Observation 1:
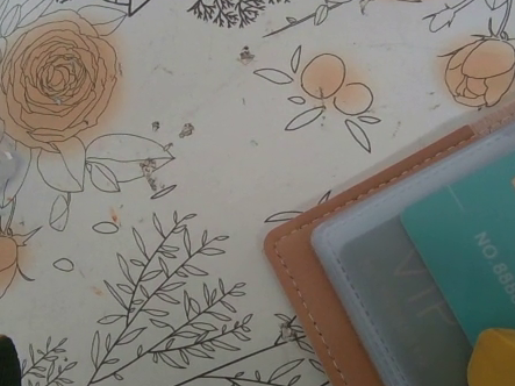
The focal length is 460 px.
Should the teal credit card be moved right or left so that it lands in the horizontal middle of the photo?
Left.
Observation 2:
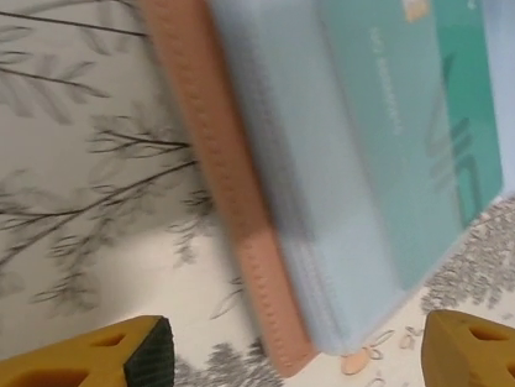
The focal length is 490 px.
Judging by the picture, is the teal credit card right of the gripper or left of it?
Right.
